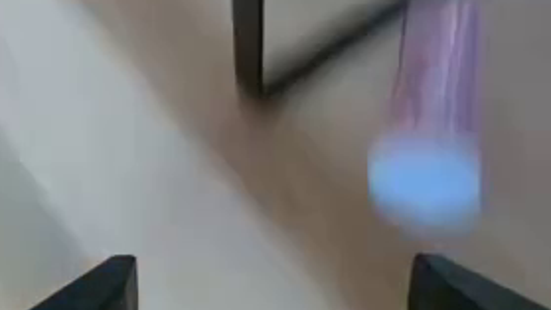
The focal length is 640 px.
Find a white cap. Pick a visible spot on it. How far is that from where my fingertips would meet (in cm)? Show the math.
Where the fingertips would meet: at (280, 282), depth ≈ 10.9 cm
White cap: at (421, 168), depth ≈ 17.5 cm
Ahead = object depth - fingertip depth = 17.5 - 10.9 = 6.6 cm
Right of the fingertips ≈ 4.5 cm
Down from the fingertips ≈ -2.0 cm
Total distance = sqrt(ahead^2 + right^2 + down^2) = sqrt(6.6^2 + 4.5^2 + (-2.0)^2) = 8.2 cm
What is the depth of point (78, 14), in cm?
21.3
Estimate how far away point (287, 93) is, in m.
0.191
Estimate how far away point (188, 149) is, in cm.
18.2
